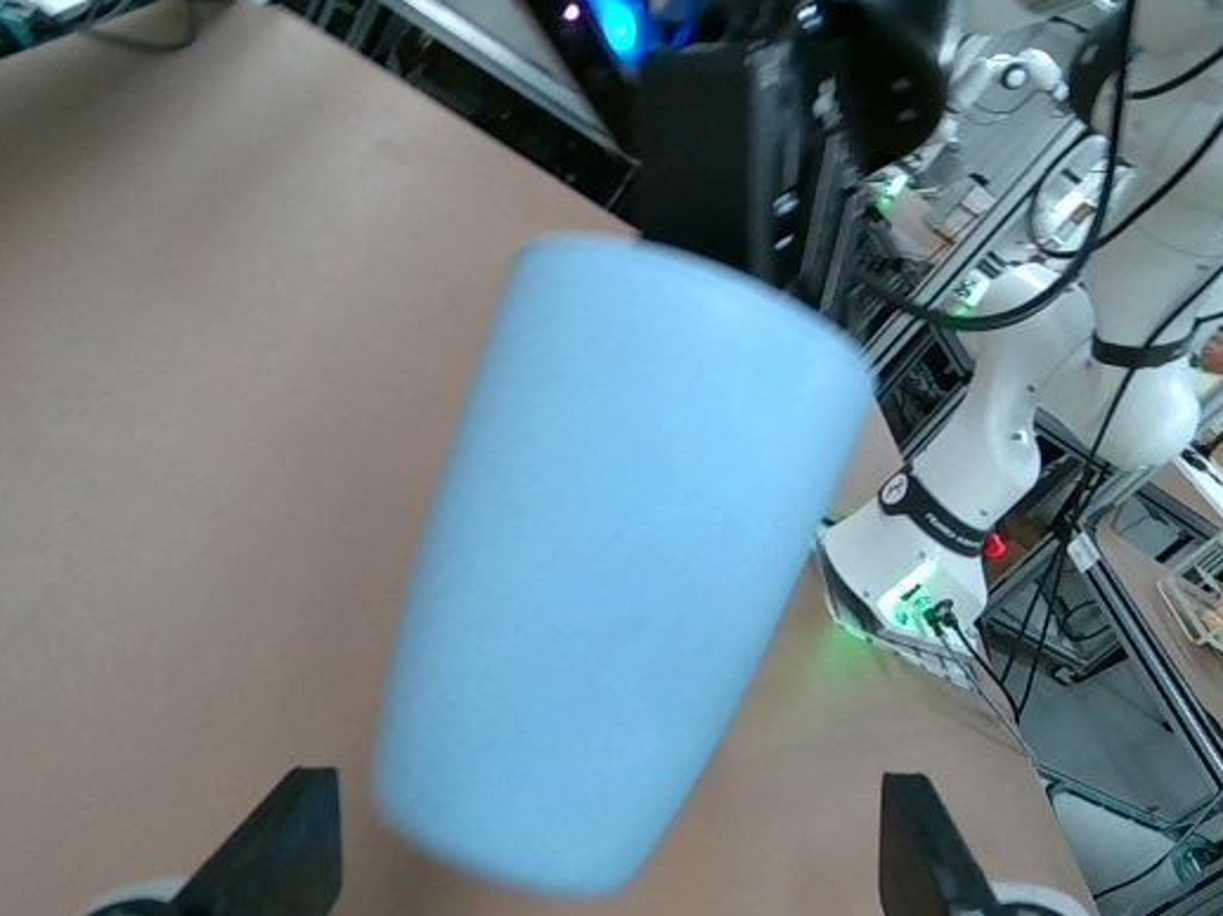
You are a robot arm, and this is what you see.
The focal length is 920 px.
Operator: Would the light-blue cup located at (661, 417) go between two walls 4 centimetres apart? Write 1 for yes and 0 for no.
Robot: 0
